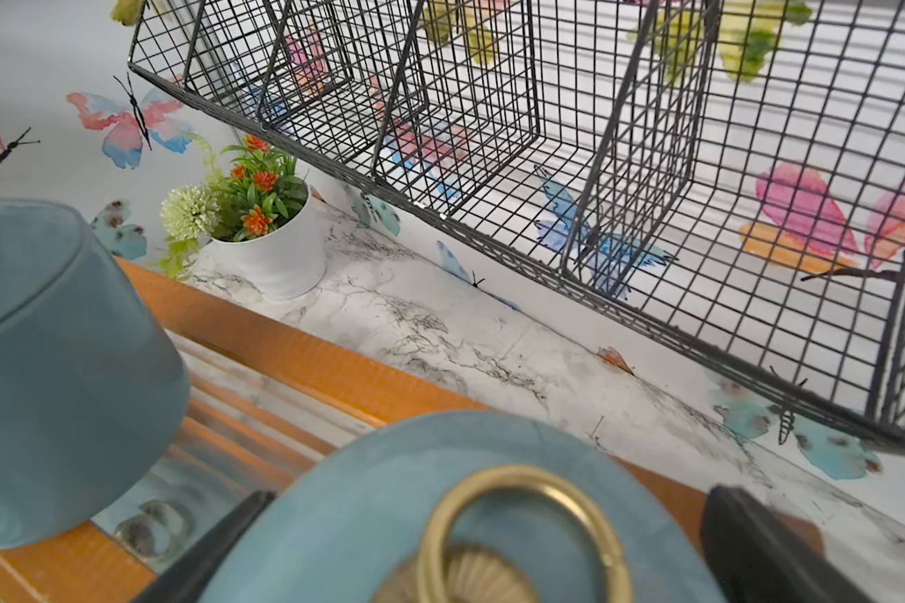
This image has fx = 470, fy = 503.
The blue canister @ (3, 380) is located 12.7 centimetres from the end effector's fingertips.
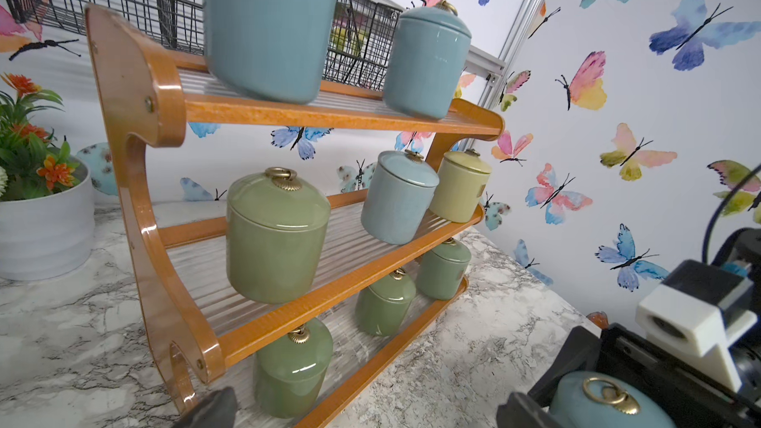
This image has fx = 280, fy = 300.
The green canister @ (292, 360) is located 18.3 centimetres from the end effector's fingertips.
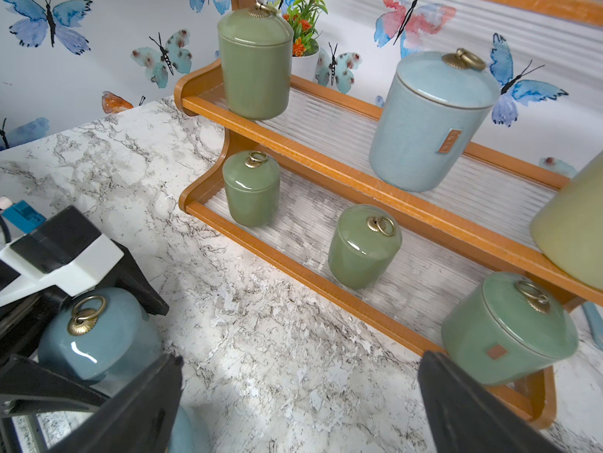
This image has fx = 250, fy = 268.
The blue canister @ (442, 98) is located 19.1 centimetres from the end effector's fingertips.
